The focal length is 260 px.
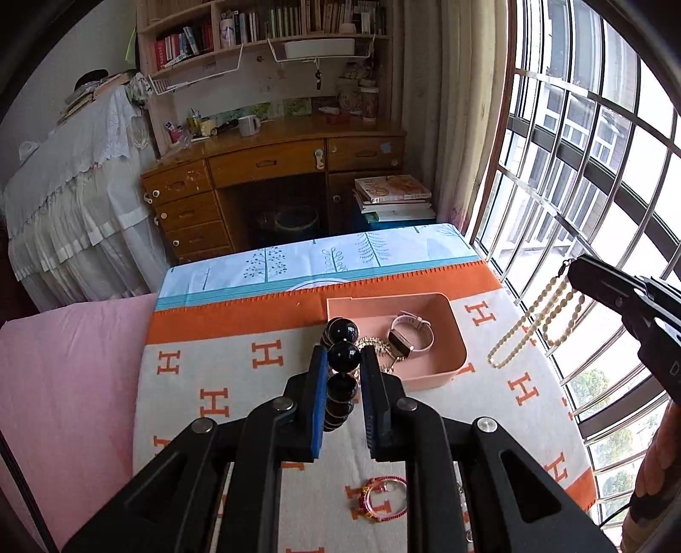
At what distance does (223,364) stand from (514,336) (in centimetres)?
46.5

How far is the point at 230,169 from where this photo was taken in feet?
3.103

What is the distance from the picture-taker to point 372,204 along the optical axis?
880 mm

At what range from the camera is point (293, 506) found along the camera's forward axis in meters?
0.222

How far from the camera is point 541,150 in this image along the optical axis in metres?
0.552

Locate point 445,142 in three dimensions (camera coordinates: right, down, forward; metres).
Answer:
(0.346, -0.475, 0.706)

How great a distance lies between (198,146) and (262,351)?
1110mm

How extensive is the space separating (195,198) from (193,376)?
3.115 ft

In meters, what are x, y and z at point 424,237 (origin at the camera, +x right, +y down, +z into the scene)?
(0.184, -0.110, 0.536)

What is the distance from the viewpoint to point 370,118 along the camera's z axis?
1055mm

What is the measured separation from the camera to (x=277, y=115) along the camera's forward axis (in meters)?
1.234

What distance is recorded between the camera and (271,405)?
3.08 inches

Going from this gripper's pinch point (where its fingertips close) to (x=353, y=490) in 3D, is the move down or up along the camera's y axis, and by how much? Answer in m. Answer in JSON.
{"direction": "down", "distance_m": 0.197}

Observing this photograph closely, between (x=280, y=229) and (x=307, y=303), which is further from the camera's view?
(x=280, y=229)

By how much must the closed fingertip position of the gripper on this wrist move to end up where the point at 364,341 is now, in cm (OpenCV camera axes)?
(3.7, 4.0, 23.5)

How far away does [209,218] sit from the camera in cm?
108.8

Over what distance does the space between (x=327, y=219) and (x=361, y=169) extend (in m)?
0.301

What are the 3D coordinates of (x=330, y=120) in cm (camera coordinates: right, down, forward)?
(-4.2, -78.3, 103.7)

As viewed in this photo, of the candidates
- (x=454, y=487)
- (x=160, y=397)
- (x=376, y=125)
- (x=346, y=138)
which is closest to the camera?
(x=454, y=487)

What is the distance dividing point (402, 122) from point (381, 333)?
40.45 inches

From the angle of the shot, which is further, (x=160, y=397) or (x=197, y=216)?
(x=197, y=216)

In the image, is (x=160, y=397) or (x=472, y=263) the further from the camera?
(x=472, y=263)

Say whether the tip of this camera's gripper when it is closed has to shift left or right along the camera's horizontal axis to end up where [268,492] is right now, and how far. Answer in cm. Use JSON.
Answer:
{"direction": "left", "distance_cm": 1.6}

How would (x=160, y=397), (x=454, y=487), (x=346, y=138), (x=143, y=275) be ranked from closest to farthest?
(x=454, y=487) < (x=160, y=397) < (x=346, y=138) < (x=143, y=275)

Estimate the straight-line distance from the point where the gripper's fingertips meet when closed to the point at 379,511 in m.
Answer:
0.240

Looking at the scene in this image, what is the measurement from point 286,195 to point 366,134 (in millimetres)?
636

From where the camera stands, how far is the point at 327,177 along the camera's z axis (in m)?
1.054
